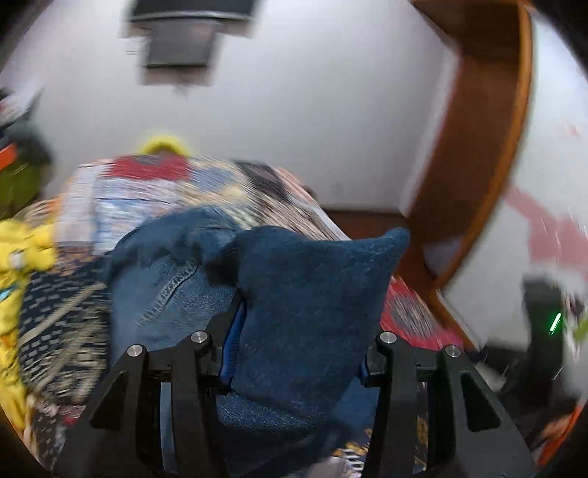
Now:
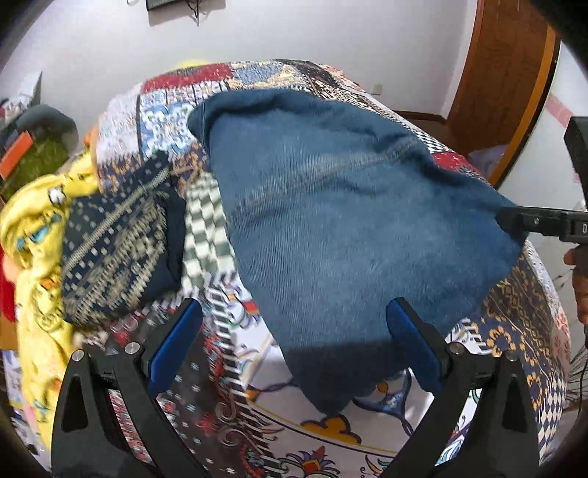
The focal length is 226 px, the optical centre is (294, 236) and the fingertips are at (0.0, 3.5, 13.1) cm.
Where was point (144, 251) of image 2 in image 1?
[87, 362]
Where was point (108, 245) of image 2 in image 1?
[57, 338]
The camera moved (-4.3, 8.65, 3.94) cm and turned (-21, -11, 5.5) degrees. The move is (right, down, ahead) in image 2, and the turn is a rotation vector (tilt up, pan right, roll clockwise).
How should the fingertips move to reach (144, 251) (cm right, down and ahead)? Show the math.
Match in image 1: (87, 362)
Lens distortion: too large to triangulate
Estimated depth ≈ 20.3 cm
Right of the camera ≈ -16.0 cm
Down from the camera ≈ 1.6 cm
From the fingertips = (right, down, depth) - fingertips = (-16.0, 1.6, 20.3) - (0.0, 3.5, 13.1) = (-16.0, -1.9, 7.2) cm
Between the fingers? no
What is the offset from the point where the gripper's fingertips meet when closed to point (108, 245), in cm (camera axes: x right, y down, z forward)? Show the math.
Match in image 1: (57, 338)
Lens distortion: too large to triangulate
Estimated depth ≈ 21.9 cm
Right of the camera ≈ -24.1 cm
Down from the camera ≈ 1.2 cm
From the fingertips = (right, down, depth) - fingertips = (-24.1, 1.2, 21.9) - (0.0, 3.5, 13.1) = (-24.1, -2.3, 8.8) cm
Between the fingers? no
